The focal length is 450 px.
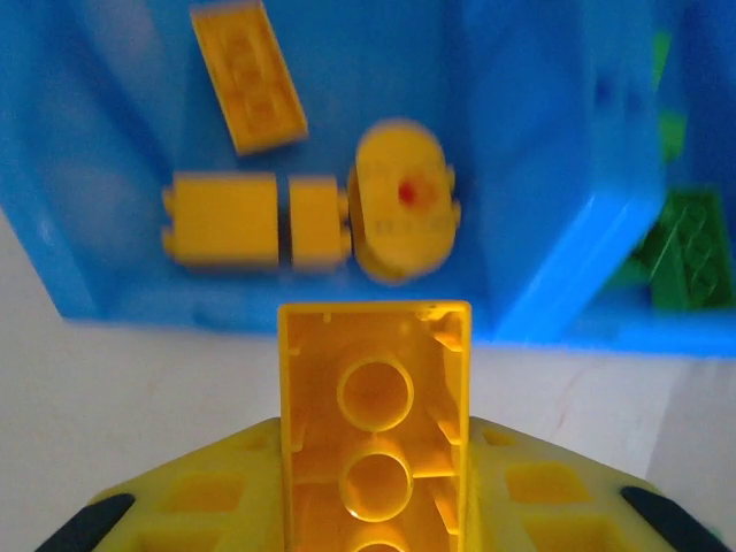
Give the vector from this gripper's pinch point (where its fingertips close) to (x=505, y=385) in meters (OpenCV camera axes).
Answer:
(0.065, 0.019, 0.125)

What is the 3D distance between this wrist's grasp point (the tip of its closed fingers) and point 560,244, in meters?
0.07

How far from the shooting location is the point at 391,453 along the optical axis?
0.07 meters

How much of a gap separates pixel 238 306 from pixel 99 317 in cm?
4.1

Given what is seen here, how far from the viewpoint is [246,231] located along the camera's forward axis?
6.76 inches

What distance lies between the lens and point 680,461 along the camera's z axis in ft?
0.75

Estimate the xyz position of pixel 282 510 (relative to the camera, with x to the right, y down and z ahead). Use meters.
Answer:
(-0.012, 0.033, 0.063)

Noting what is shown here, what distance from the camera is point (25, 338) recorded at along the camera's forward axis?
0.601 feet

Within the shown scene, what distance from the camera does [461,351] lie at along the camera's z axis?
0.243ft

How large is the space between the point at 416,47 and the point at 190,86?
0.11 meters

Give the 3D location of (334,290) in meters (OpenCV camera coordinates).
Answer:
(-0.013, 0.005, 0.165)

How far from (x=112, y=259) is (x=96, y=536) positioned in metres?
0.10

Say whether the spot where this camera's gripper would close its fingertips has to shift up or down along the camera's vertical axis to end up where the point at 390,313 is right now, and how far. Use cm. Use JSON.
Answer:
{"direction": "up", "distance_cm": 2.8}

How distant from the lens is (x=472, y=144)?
0.19m

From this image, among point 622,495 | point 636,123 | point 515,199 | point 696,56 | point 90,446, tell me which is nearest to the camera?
point 622,495

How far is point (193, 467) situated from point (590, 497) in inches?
2.33

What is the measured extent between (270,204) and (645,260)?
160mm

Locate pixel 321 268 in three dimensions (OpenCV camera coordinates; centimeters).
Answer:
(-1.9, -0.3, 18.0)

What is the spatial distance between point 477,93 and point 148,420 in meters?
0.19

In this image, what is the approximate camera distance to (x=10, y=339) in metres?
0.18

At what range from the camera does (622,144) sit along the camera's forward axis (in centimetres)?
11.6

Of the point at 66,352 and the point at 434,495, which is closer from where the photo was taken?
the point at 434,495

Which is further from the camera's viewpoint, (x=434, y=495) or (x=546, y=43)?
(x=546, y=43)

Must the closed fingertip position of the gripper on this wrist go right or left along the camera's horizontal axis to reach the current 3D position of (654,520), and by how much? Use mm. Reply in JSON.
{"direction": "right", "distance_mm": 34}

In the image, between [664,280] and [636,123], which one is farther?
[664,280]

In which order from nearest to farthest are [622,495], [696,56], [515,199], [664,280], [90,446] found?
[622,495] < [515,199] < [90,446] < [664,280] < [696,56]

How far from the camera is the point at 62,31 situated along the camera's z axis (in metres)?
0.11
